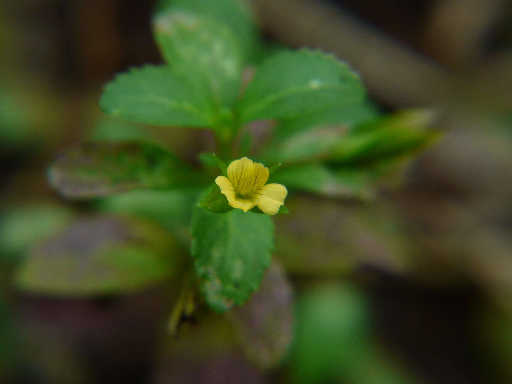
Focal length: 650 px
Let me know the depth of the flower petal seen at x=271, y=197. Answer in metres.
around 0.063 metres
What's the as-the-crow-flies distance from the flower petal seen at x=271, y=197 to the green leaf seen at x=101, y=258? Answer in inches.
around 1.3 inches
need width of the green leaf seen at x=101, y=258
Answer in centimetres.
around 1.0 centimetres
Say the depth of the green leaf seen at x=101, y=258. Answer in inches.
around 3.4 inches
